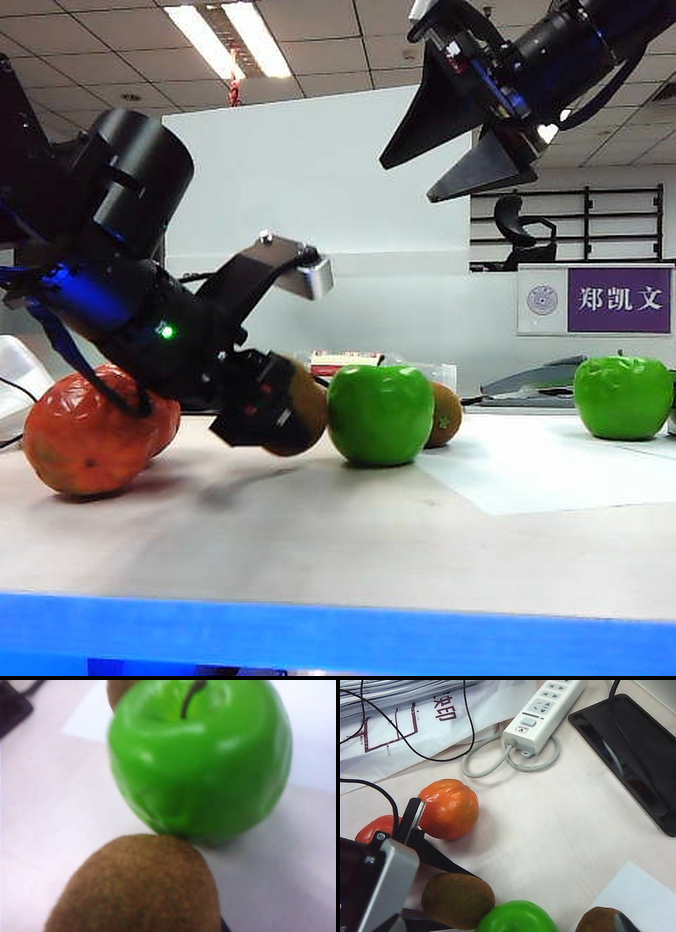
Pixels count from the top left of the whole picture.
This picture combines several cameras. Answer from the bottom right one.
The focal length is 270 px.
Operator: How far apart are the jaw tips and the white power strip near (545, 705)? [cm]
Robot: About 39.2 centimeters
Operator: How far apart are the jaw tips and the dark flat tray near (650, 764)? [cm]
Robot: About 34.7 centimeters
